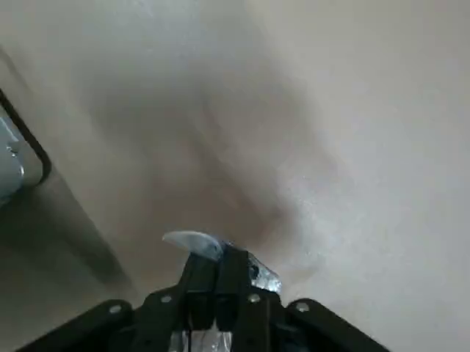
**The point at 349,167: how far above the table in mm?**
0

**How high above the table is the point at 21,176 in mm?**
17

